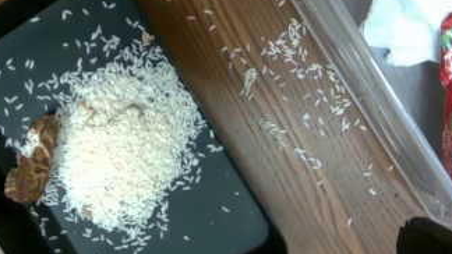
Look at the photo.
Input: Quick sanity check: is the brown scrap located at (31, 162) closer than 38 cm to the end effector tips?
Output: Yep
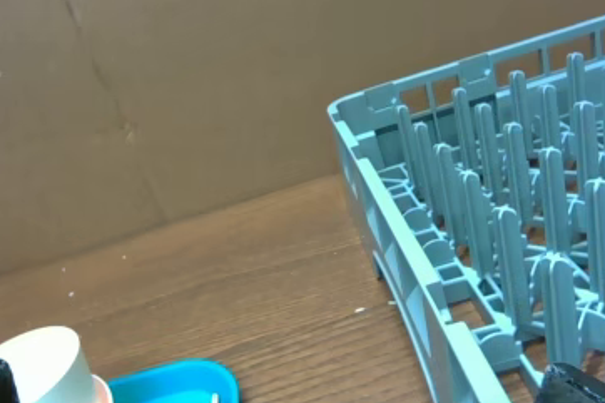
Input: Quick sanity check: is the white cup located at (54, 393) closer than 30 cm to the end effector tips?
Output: Yep
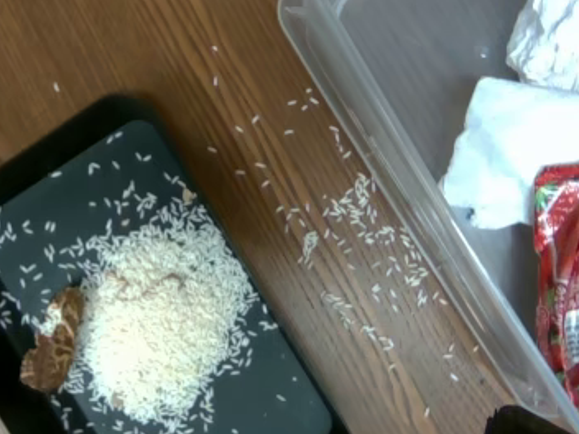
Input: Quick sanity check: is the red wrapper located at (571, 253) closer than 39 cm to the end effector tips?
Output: Yep
